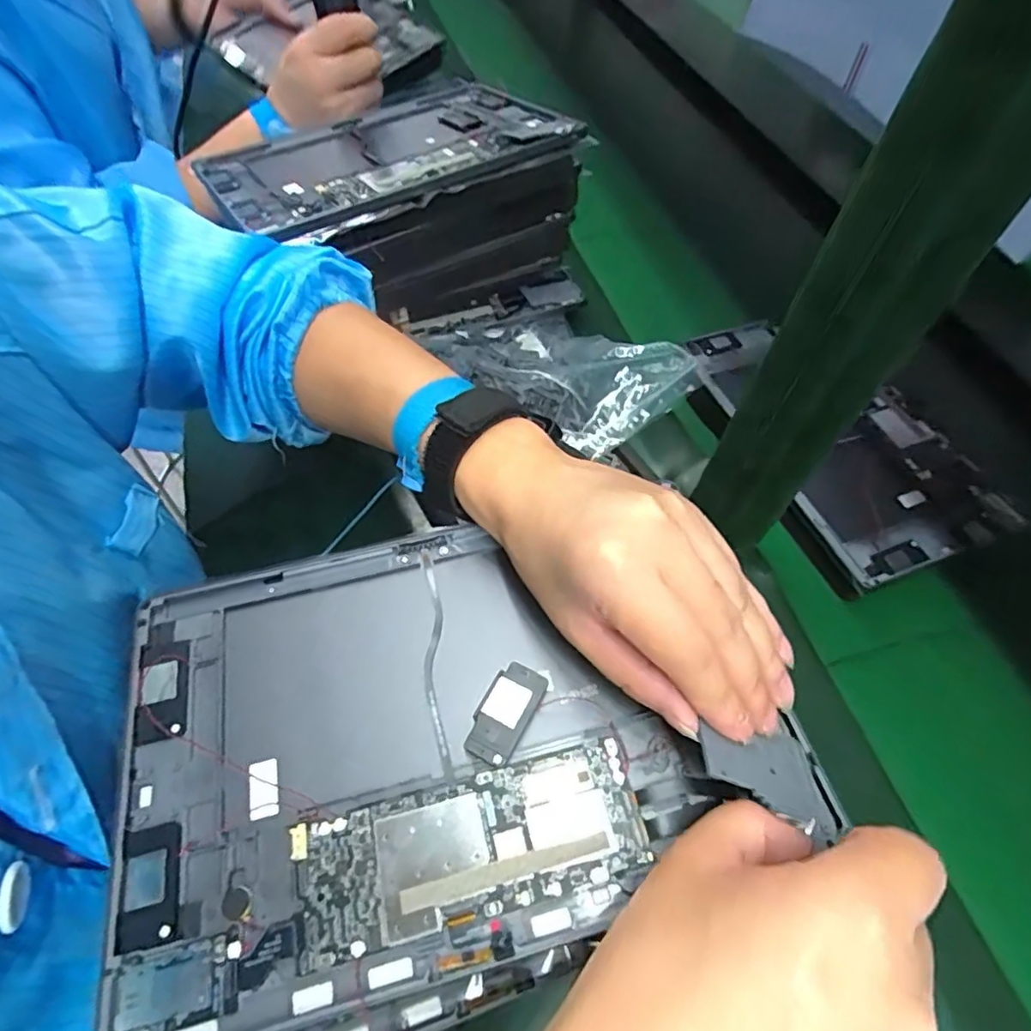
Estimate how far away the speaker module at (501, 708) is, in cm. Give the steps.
Edge pixels: (529, 667), (479, 760)
Real size ≈ 4.2 cm
Apparent size = sqrt((529 - 479)^2 + (760 - 667)^2) = 106 px
Focal length ≈ 600 px
Distance from the camera = focal length * real size / apparent size = 600 * 4.2 / 106 = 23.8 cm
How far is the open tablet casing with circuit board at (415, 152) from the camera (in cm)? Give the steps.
Edge pixels: (225, 222), (570, 117)
Real size ≈ 26.3 cm
Apparent size = sqrt((570 - 225)^2 + (222 - 117)^2) = 361 px
Distance from the camera = focal length * real size / apparent size = 600 * 26.3 / 361 = 43.7 cm
